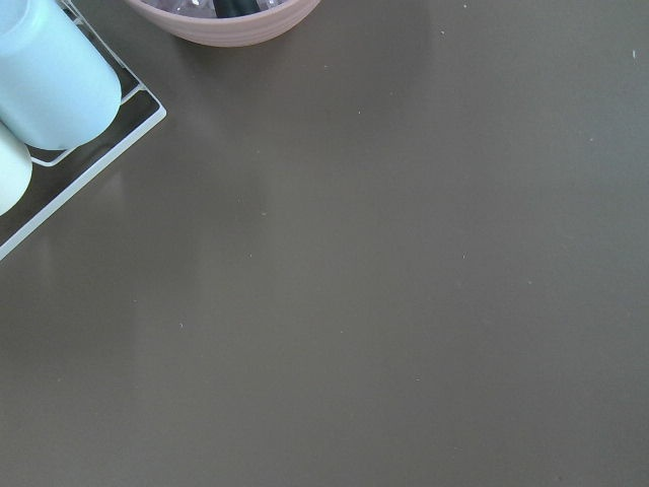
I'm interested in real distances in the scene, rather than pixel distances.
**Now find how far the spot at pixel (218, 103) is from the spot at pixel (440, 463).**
~13.6 in

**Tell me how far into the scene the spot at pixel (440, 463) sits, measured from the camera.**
~14.8 in

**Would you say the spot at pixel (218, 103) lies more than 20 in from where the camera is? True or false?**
False

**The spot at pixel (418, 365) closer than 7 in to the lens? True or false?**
False

